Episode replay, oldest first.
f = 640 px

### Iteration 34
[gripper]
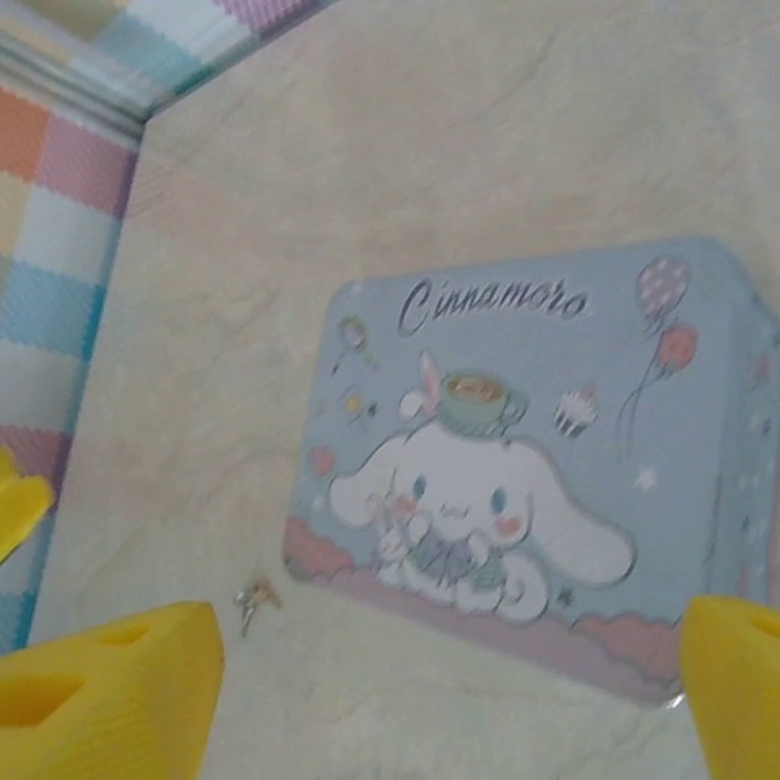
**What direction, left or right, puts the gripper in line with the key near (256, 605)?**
Left


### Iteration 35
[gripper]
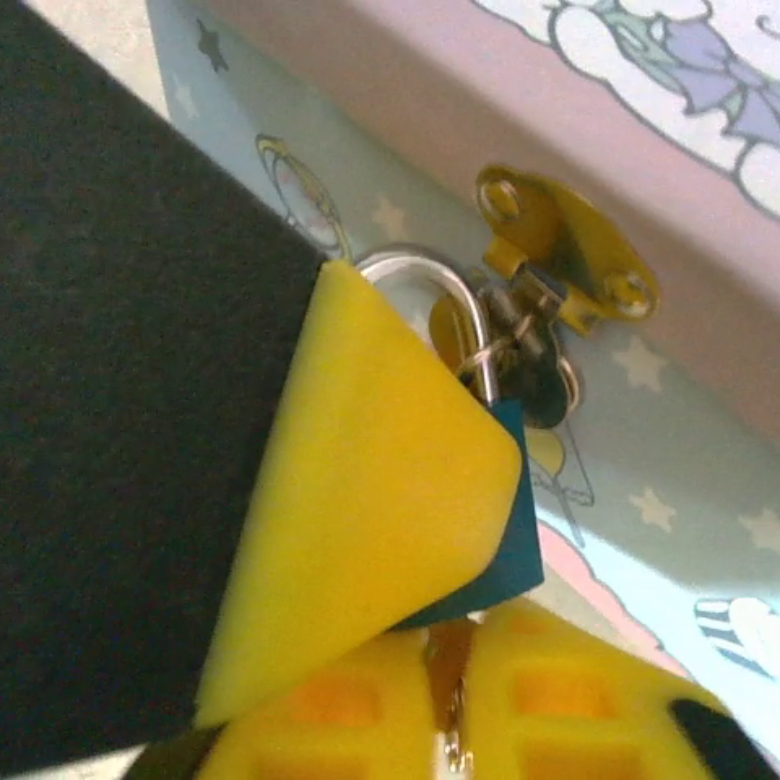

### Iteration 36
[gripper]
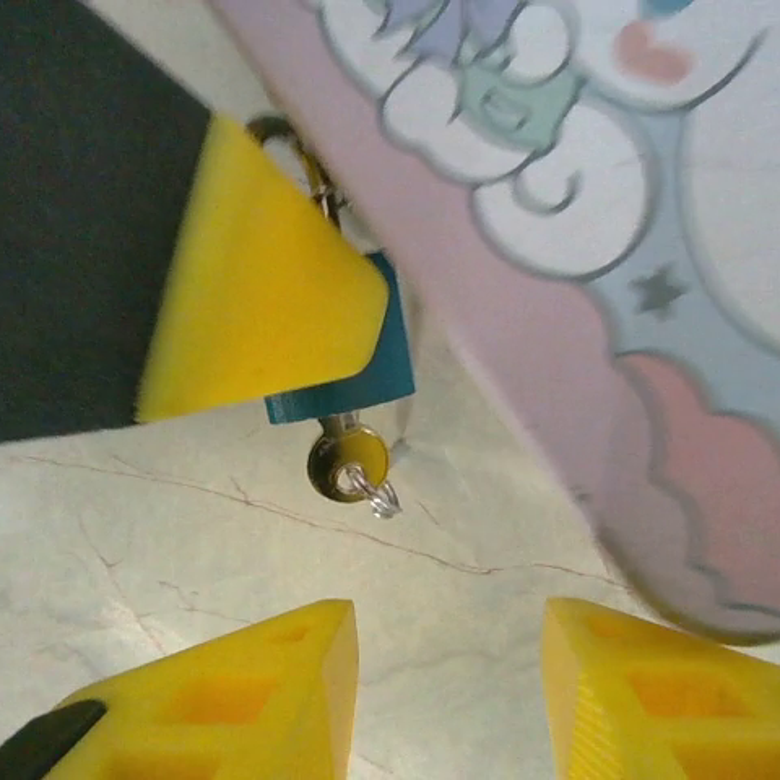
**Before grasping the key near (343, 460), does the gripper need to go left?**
Yes

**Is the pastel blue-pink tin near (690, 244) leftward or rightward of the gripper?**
Right

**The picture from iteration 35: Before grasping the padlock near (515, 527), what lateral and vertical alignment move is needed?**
Right: 0.3 in; up: 0.9 in

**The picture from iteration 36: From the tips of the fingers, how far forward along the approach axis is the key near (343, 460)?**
1.0 in

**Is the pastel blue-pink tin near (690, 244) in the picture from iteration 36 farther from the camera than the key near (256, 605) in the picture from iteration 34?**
No

